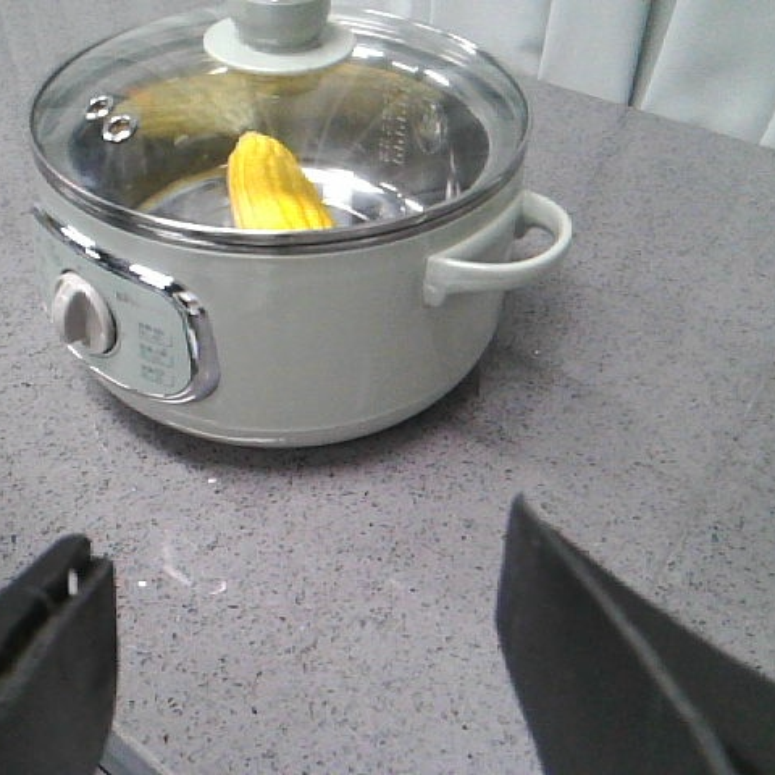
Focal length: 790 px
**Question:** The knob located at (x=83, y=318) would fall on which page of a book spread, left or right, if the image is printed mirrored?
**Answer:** right

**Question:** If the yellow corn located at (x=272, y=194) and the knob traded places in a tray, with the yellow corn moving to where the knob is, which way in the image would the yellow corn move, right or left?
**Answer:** left

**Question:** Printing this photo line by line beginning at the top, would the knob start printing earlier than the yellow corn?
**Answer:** no

